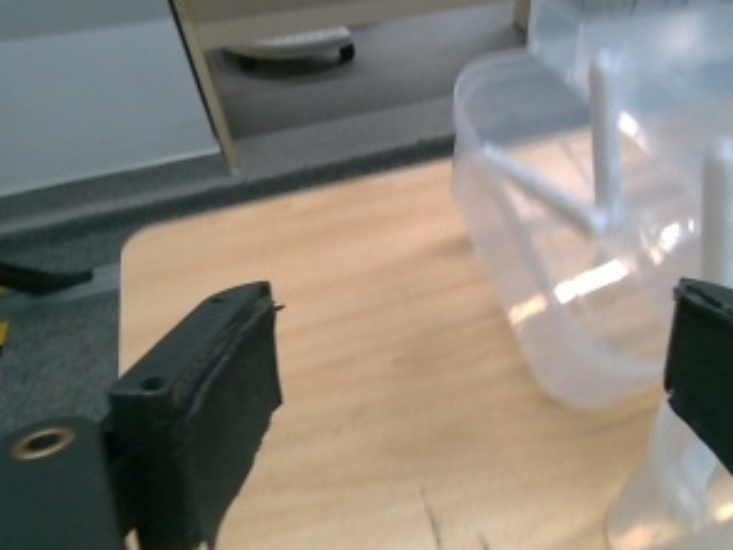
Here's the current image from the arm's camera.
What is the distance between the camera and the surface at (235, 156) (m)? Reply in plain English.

The surface at (235, 156) is at a depth of 1.34 m.

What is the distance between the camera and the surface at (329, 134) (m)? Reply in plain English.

The surface at (329, 134) is at a depth of 1.37 m.

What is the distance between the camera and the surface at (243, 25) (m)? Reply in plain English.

The surface at (243, 25) is at a depth of 1.17 m.

